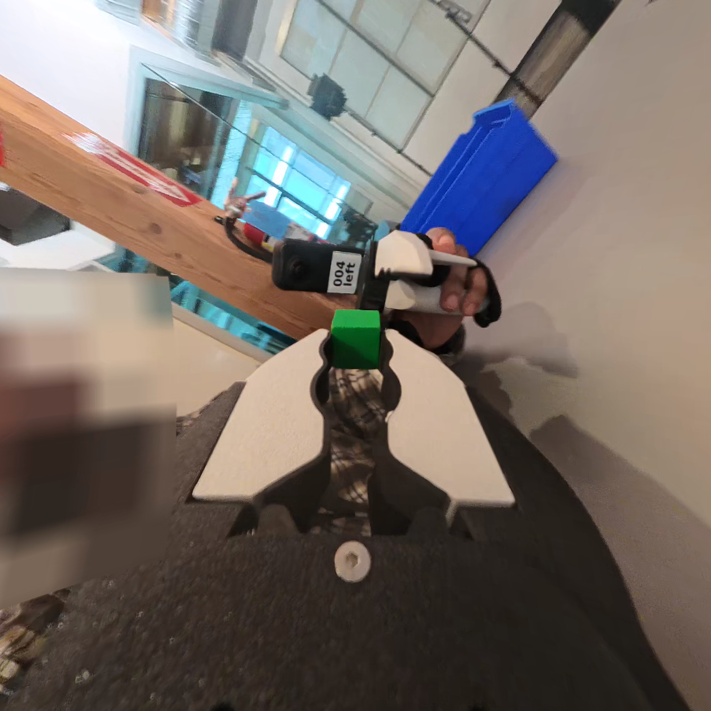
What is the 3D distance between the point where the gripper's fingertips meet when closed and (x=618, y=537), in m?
0.181

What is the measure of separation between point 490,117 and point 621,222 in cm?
34.0

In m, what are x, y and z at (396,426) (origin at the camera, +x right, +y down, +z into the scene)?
(0.011, 0.019, 0.079)

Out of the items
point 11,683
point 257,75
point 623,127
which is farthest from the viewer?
point 257,75

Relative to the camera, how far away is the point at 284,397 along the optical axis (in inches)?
3.47

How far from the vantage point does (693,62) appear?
0.919 ft

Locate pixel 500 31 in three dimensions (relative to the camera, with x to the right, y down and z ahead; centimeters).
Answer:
(173.5, -388.6, 358.0)

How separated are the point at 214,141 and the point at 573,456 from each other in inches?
190.55

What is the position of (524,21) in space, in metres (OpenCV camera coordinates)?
(1.995, -3.939, 3.520)

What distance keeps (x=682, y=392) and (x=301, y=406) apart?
21.7 cm

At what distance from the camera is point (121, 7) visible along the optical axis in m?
1.873

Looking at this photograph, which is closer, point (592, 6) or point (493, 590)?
point (493, 590)

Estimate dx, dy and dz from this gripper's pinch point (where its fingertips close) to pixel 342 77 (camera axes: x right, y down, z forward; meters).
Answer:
(-0.171, -3.715, 3.854)

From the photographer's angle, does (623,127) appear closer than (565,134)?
Yes

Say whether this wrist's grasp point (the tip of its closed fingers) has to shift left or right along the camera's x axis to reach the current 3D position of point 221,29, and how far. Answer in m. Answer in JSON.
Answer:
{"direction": "left", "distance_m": 1.448}

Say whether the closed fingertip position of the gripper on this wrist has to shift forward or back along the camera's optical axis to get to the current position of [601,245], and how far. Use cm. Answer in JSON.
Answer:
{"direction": "forward", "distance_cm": 12.6}

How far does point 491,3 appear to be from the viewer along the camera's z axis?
11.380 feet

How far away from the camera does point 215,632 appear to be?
0.041 m

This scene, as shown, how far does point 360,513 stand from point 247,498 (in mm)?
358

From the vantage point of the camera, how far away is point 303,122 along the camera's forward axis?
4.048 m

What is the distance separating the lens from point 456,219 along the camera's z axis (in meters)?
0.452

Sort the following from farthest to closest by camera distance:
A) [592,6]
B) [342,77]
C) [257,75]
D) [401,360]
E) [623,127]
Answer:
1. [342,77]
2. [257,75]
3. [592,6]
4. [623,127]
5. [401,360]

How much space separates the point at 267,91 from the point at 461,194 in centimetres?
420.9

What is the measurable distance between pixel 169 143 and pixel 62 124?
3.173m

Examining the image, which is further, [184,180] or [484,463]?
[184,180]

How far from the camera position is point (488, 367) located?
0.326m

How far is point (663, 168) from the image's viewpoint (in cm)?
25.2
